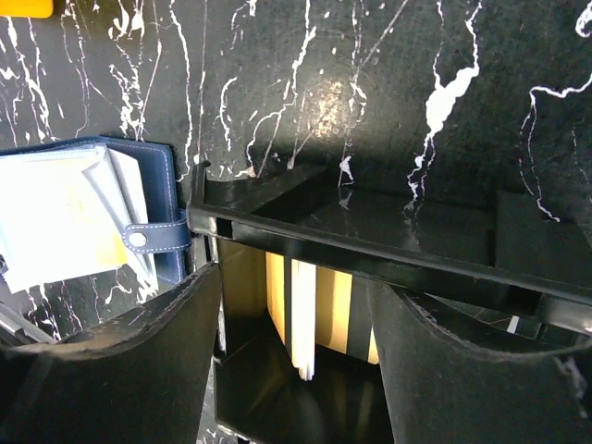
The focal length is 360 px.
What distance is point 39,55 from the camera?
25.4cm

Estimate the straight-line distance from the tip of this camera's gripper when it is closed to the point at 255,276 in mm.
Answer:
50

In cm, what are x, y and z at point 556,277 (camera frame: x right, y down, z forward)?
(6.7, 1.4, 9.3)

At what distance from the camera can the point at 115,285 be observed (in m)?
0.320

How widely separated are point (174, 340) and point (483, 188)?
13.5cm

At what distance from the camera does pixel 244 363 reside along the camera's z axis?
191 millimetres

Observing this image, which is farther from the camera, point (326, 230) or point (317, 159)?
point (317, 159)

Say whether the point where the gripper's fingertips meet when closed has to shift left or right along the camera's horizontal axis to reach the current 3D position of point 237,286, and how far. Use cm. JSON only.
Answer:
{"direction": "left", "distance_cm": 3.0}

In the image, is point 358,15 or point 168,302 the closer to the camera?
point 168,302

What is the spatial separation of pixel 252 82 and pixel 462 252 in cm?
13.4

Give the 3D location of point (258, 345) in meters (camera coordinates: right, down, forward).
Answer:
(-0.023, 0.066, 0.201)

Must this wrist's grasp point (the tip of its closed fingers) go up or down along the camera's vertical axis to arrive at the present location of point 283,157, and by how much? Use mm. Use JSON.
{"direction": "up", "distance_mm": 56}

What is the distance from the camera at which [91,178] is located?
226mm

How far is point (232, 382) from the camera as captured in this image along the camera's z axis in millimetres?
183

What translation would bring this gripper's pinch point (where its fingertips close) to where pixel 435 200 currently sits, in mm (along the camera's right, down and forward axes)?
(64, -31, 16)

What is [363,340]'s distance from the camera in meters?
0.195

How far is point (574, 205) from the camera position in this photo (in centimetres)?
14.1

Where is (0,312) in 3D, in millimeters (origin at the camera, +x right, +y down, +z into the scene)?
(-397, 115, 476)

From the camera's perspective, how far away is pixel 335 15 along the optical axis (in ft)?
0.510

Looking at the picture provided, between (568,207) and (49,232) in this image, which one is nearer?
(568,207)

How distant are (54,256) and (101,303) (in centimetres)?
11.3

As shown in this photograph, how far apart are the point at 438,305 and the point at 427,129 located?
0.288 ft

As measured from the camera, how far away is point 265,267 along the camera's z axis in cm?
19.9

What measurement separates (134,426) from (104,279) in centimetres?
29.3

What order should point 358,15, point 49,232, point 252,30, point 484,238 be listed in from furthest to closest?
1. point 49,232
2. point 252,30
3. point 358,15
4. point 484,238

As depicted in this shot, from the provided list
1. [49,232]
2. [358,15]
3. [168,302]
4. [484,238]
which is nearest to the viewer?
[168,302]

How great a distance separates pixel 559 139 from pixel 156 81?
206mm
